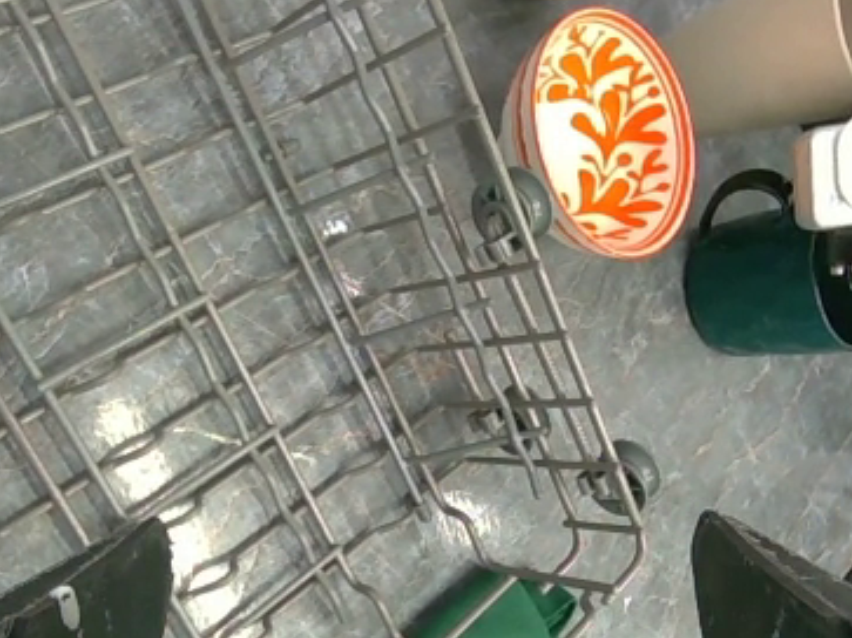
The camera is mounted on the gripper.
### How far are the gripper fingertips from the tall beige cup?
A: 180 cm
B: 39 cm
C: 84 cm
B: 39 cm

